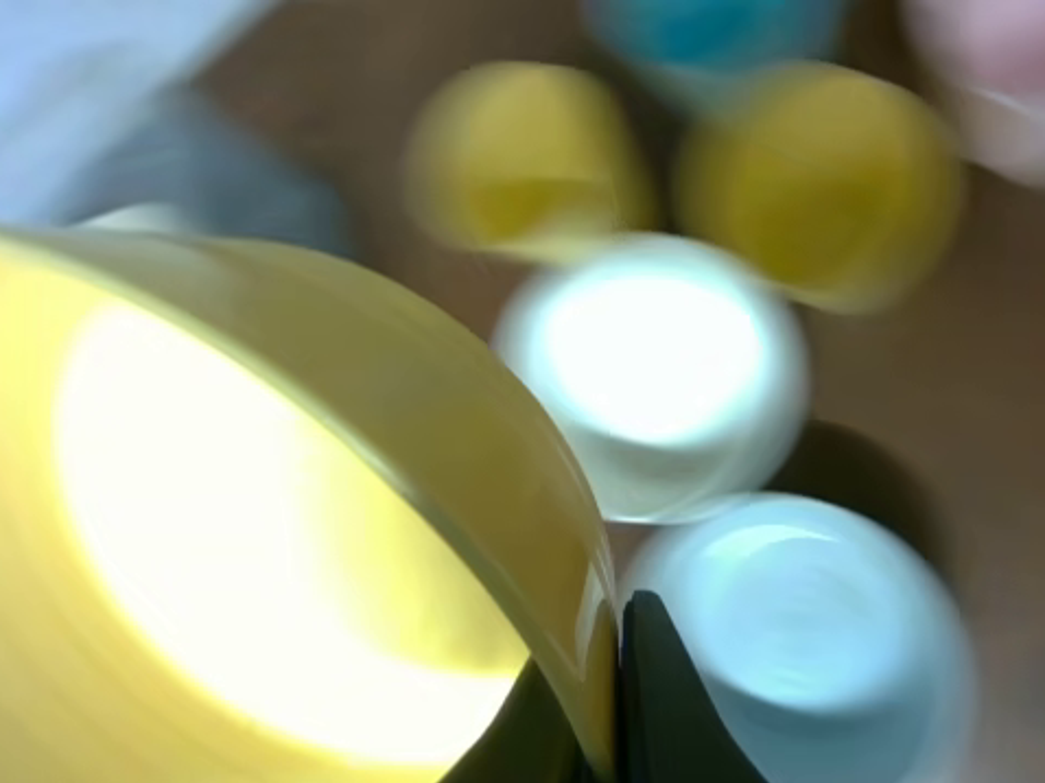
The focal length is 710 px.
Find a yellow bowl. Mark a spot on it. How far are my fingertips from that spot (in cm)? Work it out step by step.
Where the fingertips would meet: pixel (602, 651), depth ≈ 9.5 cm
Yellow bowl: pixel (525, 176), depth ≈ 31.8 cm
Ahead = object depth - fingertip depth = 31.8 - 9.5 = 22.3 cm
Right of the fingertips ≈ -3.5 cm
Down from the fingertips ≈ -13.1 cm
Total distance = √(ahead² + right² + down²) = √(22.3² + (-3.5)² + (-13.1)²) = 26.1 cm
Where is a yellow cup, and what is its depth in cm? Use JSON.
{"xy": [820, 176], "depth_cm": 29.0}
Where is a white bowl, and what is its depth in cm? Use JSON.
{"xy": [646, 340], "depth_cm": 34.4}
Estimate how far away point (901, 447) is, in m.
0.301
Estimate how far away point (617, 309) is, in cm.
34.7
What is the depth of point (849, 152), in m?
0.279
